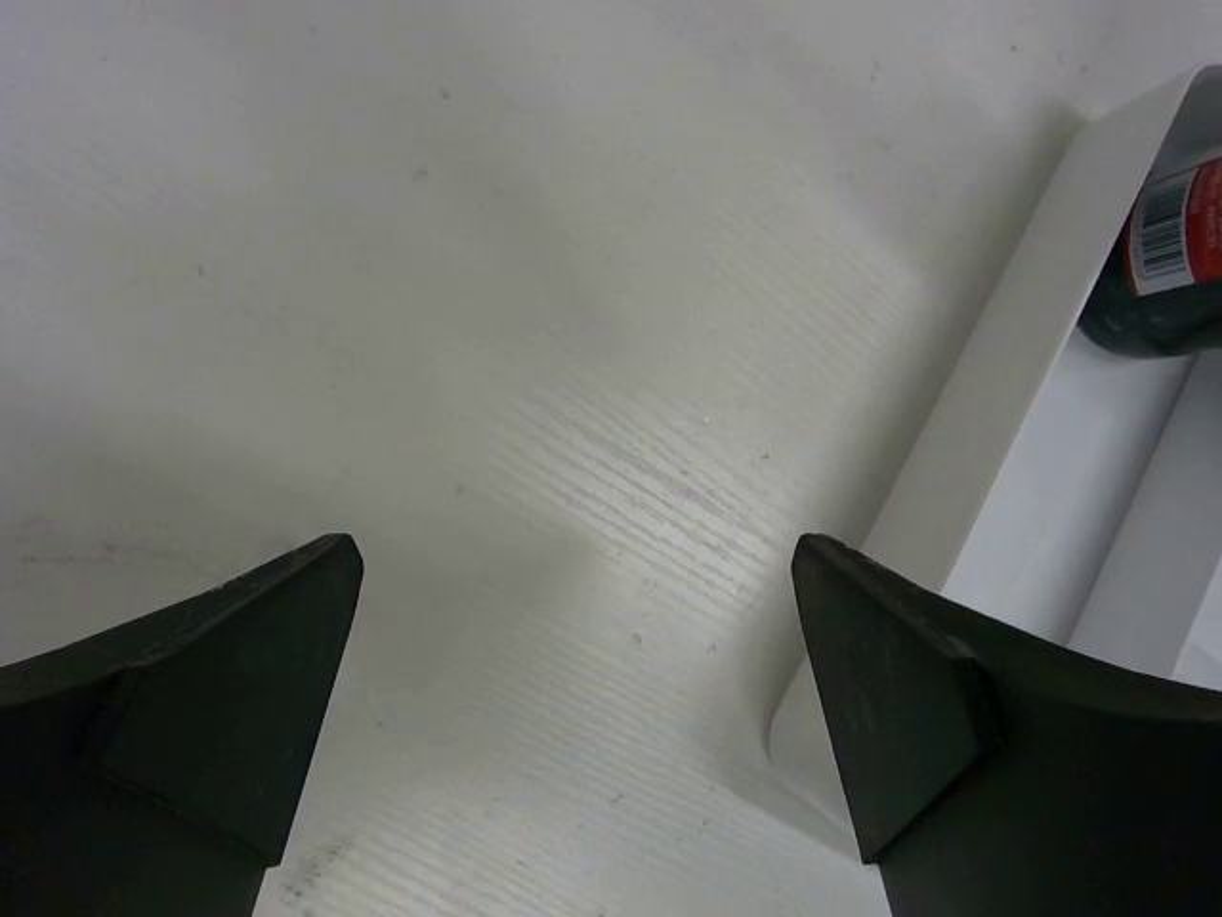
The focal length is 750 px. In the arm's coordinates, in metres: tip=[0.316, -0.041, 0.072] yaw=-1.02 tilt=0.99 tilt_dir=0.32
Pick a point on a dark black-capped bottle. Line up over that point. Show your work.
Dark black-capped bottle: at (1156, 297)
Where the gripper would land: (508, 544)
Offset right in the image ≈ 0.203 m
Offset up in the image ≈ 0.077 m
Image right, in the arm's axes = (cos(yaw), sin(yaw)) = (cos(-1.02), sin(-1.02)) = (0.523, -0.852)
Image up, in the arm's axes = (-sin(yaw), cos(yaw)) = (0.852, 0.523)
Move = offset right × image right + offset up × image up = 0.203 × (0.523, -0.852) + 0.077 × (0.852, 0.523) = (0.172, -0.133) m
Target = tip + move = (0.316, -0.041) + (0.172, -0.133) = (0.488, -0.174) m
Length of the move = √(0.172² + (-0.133)²) = 0.217 m
Lined up before the move (within 0.02 m)? 0.217 ≥ 0.02, so no
